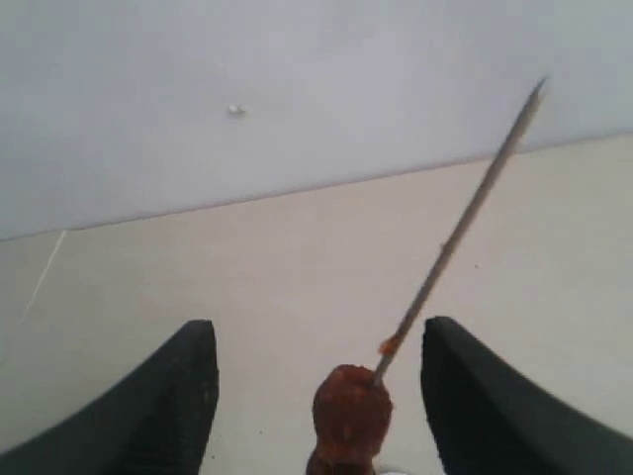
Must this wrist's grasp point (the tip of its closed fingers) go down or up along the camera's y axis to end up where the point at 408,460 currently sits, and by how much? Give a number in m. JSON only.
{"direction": "down", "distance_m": 0.128}

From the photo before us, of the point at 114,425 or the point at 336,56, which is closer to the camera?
the point at 114,425

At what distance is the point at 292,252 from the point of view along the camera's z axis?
489 millimetres

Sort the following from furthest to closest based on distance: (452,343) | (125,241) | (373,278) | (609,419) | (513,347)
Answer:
1. (125,241)
2. (373,278)
3. (513,347)
4. (609,419)
5. (452,343)

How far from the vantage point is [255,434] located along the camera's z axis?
0.41 m

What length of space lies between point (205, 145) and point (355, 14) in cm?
23.3

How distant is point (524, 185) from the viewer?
0.38 metres

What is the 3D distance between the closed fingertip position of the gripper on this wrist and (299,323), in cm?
32.7

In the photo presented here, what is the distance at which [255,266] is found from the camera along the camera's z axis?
1.675ft

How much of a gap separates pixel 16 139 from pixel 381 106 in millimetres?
439

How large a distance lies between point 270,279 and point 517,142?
25.9 centimetres

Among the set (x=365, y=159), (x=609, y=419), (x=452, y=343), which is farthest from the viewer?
(x=365, y=159)

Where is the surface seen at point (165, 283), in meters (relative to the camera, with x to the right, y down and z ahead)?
(-0.179, 0.078, 0.587)

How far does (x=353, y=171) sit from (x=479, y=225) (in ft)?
0.45

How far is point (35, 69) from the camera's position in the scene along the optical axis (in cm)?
44.4

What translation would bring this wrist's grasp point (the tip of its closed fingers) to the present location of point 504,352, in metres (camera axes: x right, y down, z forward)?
(0.125, 0.056, 0.207)

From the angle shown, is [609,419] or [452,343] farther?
[609,419]

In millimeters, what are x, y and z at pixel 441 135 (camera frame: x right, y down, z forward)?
(103, -68, 399)

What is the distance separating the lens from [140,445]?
0.237ft

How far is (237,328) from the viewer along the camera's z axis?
48.3 cm

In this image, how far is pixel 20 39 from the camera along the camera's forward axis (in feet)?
1.34

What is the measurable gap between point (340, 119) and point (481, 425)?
1.135ft

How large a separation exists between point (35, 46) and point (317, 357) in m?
0.35

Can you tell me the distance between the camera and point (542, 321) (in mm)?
323

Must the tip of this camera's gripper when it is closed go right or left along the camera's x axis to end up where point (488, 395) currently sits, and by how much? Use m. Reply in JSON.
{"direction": "right", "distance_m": 0.027}

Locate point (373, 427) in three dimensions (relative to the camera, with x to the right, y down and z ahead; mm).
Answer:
(14, 50, 117)
